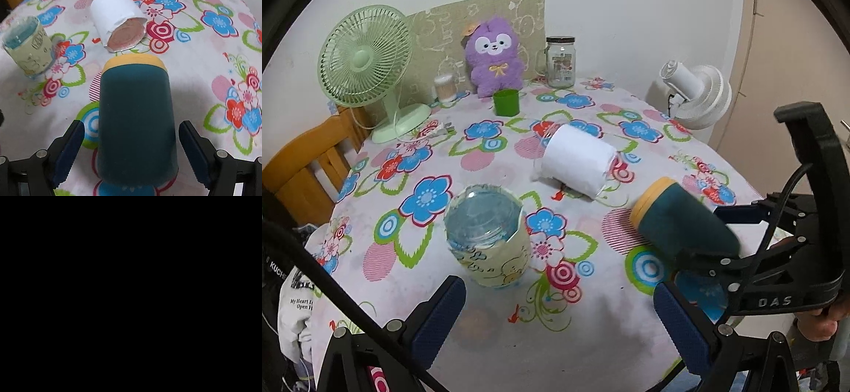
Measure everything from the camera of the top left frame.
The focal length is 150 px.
Q1. width of the teal cup at (135, 122)?
A1. Around 6.1 cm, I'd say.

Q2. Need to know the nearer one: the tabletop at (206, 67) or the teal cup at (135, 122).
A2. Looks like the teal cup.

Q3. how far apart the tabletop at (206, 67) and the teal cup at (135, 122)
A3. Just about 14.1 cm.

